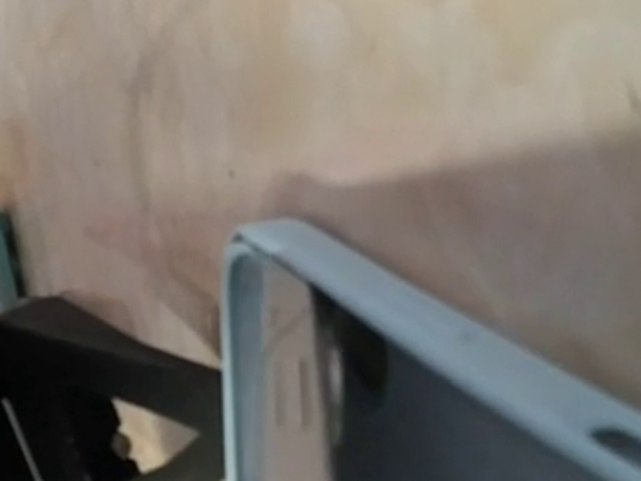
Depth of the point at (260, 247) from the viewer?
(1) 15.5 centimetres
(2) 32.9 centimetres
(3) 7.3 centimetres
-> 1
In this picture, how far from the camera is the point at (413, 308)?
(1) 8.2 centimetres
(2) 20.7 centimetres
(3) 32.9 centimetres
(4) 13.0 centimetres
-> 4
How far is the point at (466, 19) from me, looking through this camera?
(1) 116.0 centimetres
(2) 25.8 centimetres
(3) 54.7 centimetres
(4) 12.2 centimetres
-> 4
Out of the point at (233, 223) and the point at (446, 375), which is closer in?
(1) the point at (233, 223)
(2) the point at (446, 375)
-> 2
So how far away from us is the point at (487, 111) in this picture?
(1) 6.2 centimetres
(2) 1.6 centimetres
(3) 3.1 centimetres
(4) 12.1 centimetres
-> 4
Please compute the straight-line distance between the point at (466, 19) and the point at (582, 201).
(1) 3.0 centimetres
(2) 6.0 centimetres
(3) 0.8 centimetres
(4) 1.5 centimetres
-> 1
